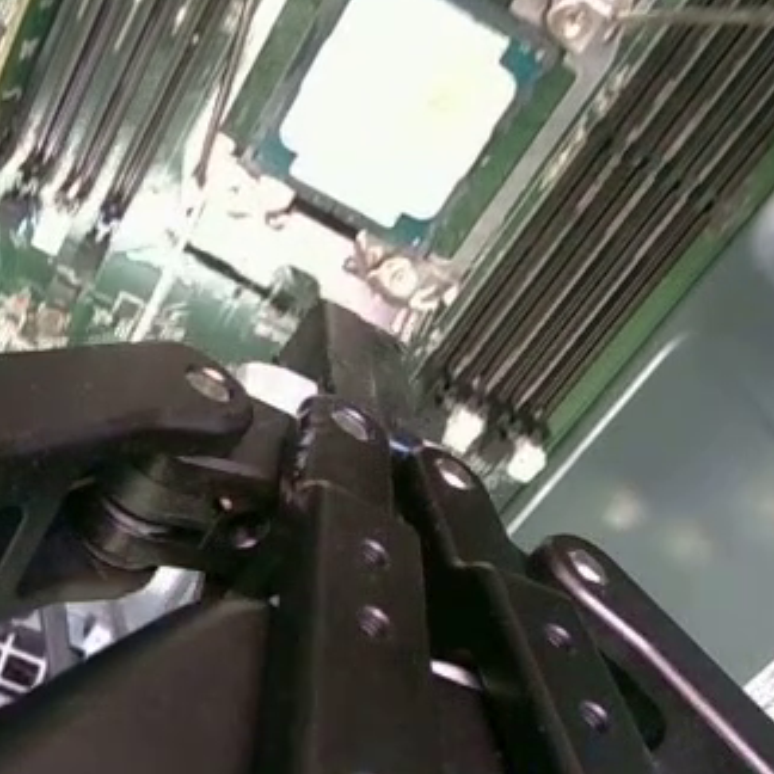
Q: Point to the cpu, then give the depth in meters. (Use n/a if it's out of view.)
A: 400,96, 0.21 m
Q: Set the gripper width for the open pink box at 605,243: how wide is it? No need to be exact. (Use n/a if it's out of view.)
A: n/a
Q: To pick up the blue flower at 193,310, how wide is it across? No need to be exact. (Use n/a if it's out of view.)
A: n/a
